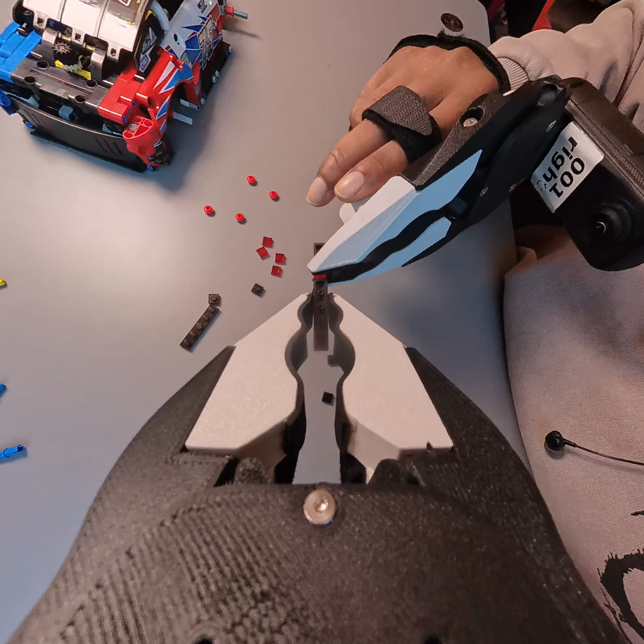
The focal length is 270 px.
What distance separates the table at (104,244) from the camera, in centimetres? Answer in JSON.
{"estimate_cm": 21.8}
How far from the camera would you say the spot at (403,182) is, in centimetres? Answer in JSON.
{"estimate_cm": 13.1}
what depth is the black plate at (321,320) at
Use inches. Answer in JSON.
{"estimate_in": 5.8}
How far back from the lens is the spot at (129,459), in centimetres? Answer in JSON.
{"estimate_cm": 6.1}
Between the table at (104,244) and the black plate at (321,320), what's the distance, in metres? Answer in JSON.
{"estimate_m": 0.198}
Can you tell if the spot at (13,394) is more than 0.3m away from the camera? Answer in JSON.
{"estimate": false}
